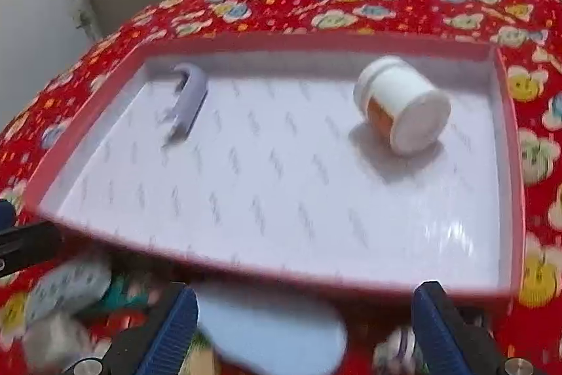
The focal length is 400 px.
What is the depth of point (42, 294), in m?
0.196
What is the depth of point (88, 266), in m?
0.196
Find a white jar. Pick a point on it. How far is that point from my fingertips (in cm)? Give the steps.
Where the fingertips would meet: pixel (309, 295), depth: about 12.9 cm
White jar: pixel (402, 105), depth: about 20.3 cm
Forward = object depth - fingertip depth = 20.3 - 12.9 = 7.4 cm
Right of the fingertips: about 4.9 cm
Down from the fingertips: about -7.7 cm
Distance = sqrt(forward^2 + right^2 + down^2) = sqrt(7.4^2 + 4.9^2 + (-7.7)^2) = 11.7 cm
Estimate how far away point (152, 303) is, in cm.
18.3
